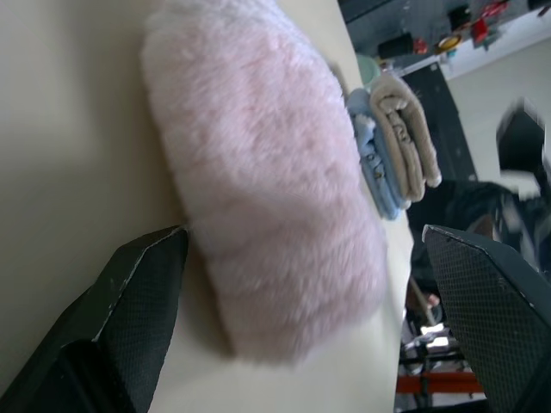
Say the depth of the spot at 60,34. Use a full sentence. The distance from the camera to the spot at 60,34 comes out to 0.085 m.
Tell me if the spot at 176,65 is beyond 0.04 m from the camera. Yep.
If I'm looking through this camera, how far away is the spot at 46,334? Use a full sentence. The distance between the lens and the spot at 46,334 is 0.065 m.
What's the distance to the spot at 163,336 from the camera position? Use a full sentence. Along the camera's viewing axis, the spot at 163,336 is 0.076 m out.
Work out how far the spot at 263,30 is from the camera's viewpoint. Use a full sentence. The depth of the spot at 263,30 is 0.084 m.
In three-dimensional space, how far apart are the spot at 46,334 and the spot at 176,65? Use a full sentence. In the real scene, the spot at 46,334 and the spot at 176,65 are separated by 0.064 m, point to point.
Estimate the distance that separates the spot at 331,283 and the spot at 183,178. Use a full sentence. The direct distance between the spot at 331,283 and the spot at 183,178 works out to 0.048 m.
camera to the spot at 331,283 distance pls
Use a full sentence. Relative to the camera, the spot at 331,283 sits at a depth of 0.093 m.
